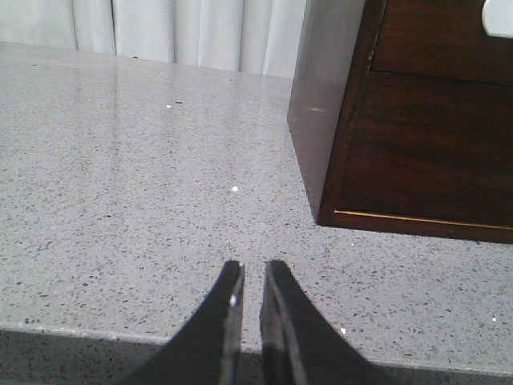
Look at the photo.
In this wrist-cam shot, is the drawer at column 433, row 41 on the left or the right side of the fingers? right
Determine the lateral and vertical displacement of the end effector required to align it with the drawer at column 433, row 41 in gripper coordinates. right: 0.108m, up: 0.064m
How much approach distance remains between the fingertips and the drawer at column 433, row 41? 0.153m
